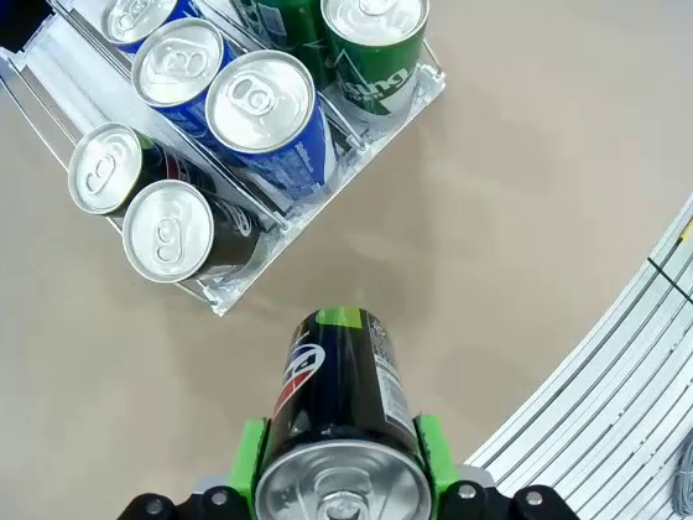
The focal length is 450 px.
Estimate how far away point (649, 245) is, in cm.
31.4
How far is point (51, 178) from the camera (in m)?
0.35
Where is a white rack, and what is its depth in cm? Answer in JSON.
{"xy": [68, 81], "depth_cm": 33.3}
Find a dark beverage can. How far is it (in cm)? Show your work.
Position in the image: (185, 234)
Opposite edges: (166, 283), (207, 195)
Size in the image = √((207 − 166)² + (283 − 195)²) = 97 px
Real size ≈ 4.9 cm
Depth = focal length × real size / size in the image = 450 × 4.9 / 97 = 22.7 cm
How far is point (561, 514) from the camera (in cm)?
8.9
